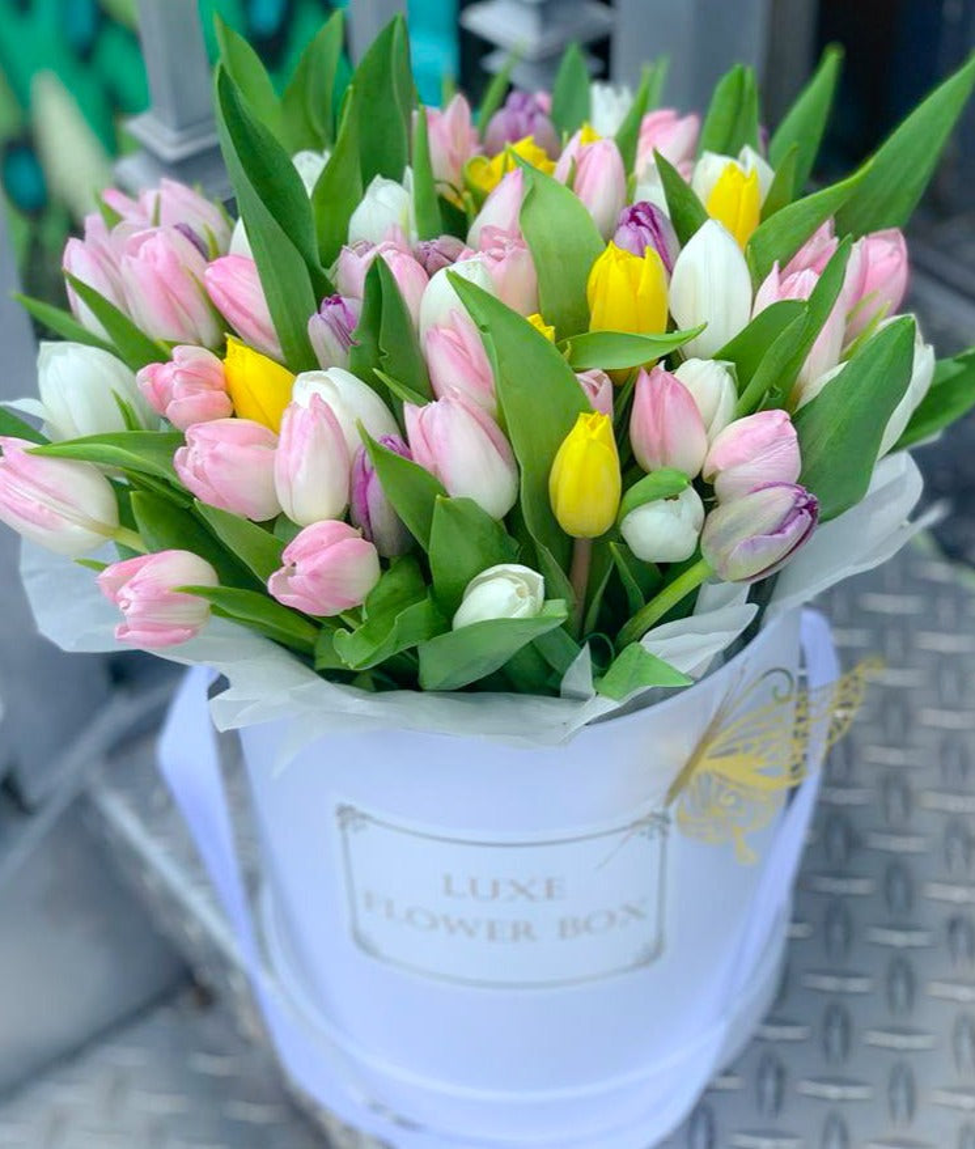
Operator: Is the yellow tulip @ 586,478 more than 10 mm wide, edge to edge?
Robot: Yes
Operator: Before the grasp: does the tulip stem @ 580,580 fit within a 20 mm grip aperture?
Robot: Yes
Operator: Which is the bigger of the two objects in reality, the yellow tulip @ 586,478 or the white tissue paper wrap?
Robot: Taking the yellow tulip @ 586,478 and the white tissue paper wrap at their real sizes, the bigger is the white tissue paper wrap.
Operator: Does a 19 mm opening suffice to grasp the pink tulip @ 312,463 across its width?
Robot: No
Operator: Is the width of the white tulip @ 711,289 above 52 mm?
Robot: No
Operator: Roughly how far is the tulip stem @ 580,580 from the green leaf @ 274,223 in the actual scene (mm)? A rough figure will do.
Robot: A string stretched from the tulip stem @ 580,580 to the green leaf @ 274,223 would measure 204 mm.
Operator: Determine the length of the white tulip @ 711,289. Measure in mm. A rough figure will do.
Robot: The real-world length of the white tulip @ 711,289 comes to approximately 59 mm.
